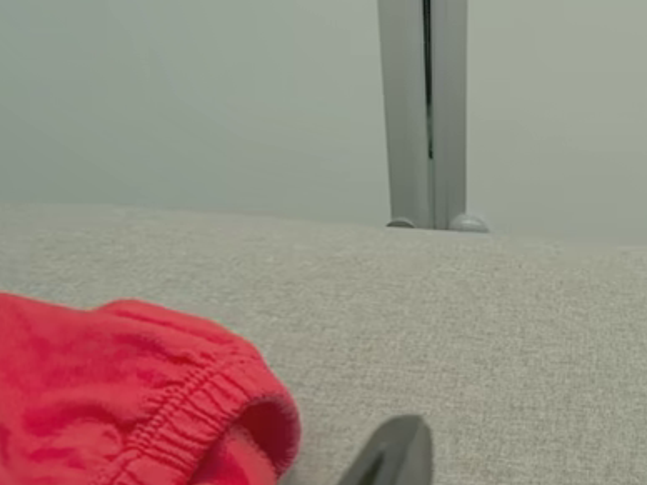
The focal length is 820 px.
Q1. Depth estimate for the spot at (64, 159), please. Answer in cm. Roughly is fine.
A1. 89

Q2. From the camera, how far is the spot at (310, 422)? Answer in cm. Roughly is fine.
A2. 30

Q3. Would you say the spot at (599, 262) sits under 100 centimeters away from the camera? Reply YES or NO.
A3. YES

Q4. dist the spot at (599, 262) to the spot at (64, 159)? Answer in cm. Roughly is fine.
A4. 60

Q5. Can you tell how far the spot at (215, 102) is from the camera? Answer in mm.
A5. 828

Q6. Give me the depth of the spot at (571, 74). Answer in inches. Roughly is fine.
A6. 29

